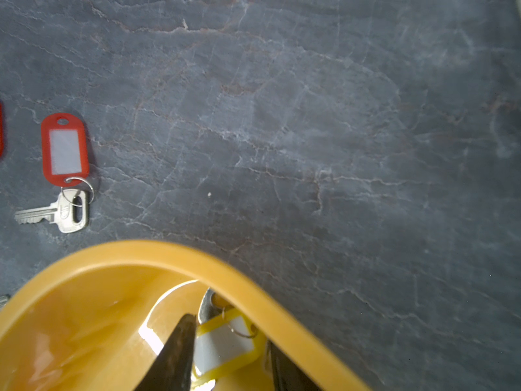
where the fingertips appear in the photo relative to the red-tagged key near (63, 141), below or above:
below
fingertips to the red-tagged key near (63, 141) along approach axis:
7 centimetres
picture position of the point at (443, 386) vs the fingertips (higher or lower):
lower
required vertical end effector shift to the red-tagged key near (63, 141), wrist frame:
up by 5 centimetres
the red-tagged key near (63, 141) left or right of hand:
left
